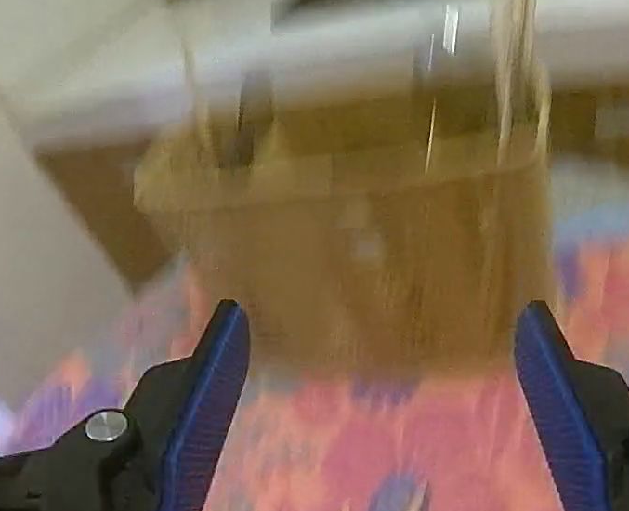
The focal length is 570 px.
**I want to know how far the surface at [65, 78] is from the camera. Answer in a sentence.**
Relative to the camera, the surface at [65, 78] sits at a depth of 26.1 in.

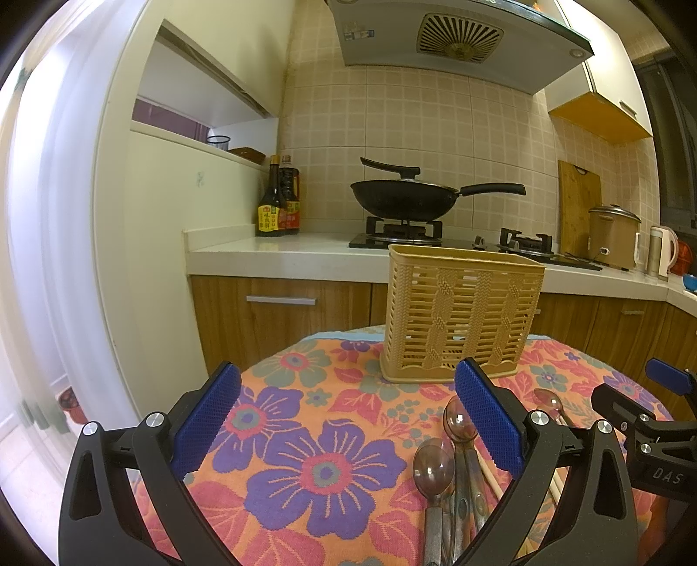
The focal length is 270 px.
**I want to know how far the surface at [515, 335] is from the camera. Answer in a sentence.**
Relative to the camera, the surface at [515, 335] sits at a depth of 10.9 in.

